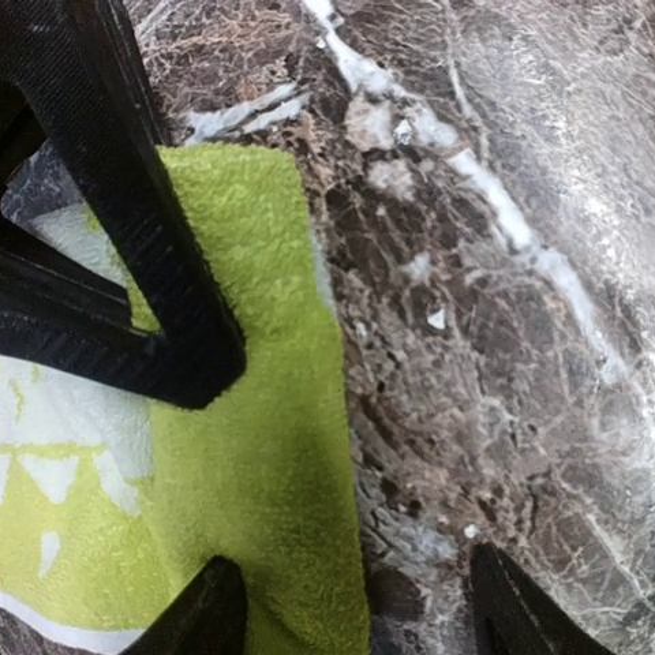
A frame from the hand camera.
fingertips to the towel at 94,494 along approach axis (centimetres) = 1.2
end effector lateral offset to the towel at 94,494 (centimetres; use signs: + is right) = -6.6
